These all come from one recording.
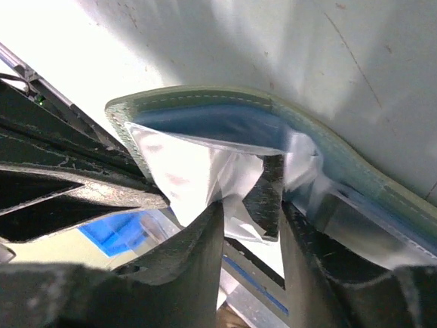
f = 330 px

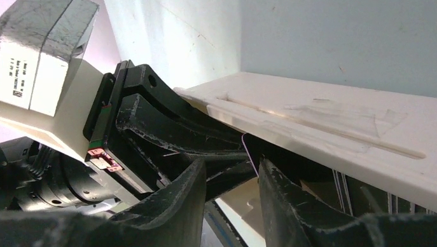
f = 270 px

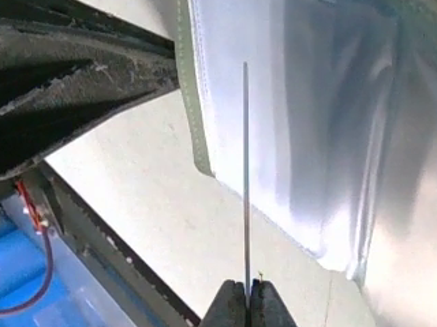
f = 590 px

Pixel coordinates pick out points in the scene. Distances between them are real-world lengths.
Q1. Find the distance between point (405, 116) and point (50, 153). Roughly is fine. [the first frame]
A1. Roughly 125 mm.

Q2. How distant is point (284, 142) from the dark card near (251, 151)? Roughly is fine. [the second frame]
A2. Roughly 41 mm.

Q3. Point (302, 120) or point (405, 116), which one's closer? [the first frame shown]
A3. Point (405, 116).

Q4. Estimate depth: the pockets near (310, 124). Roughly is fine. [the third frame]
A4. Roughly 160 mm.

